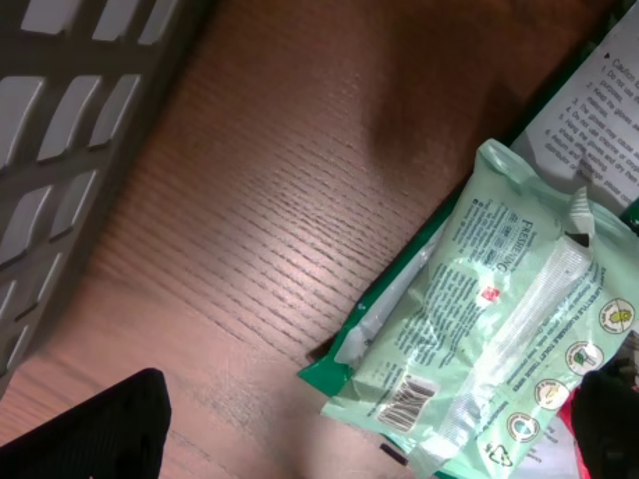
Q1. point x=461, y=22 further than 10 centimetres from cam
A1. yes

Q2. what depth is point x=411, y=205 at
Give it in cm.
A2. 19.0

Q3. Estimate how far from the lens point x=91, y=467 is. Give it in cm.
A3. 7.8

Q4. For point x=254, y=120 and point x=84, y=95, how much farther from the camera is the first? Give it in cm.
A4. 6.6

Q5. the depth at point x=166, y=269? Give it in cm.
A5. 22.6

Q6. distance from camera to point x=112, y=373? Give it in cm.
A6. 25.2

